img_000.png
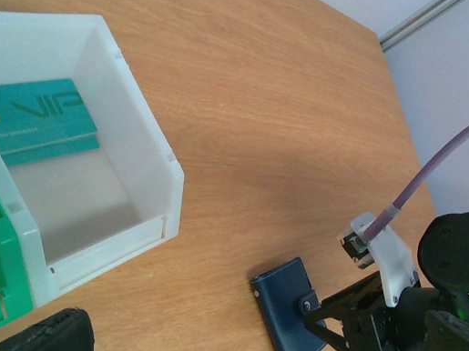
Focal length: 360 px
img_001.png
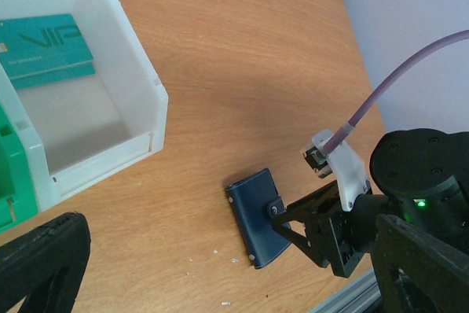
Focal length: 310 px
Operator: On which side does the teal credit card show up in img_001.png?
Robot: left
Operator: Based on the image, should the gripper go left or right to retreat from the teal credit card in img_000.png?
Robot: right
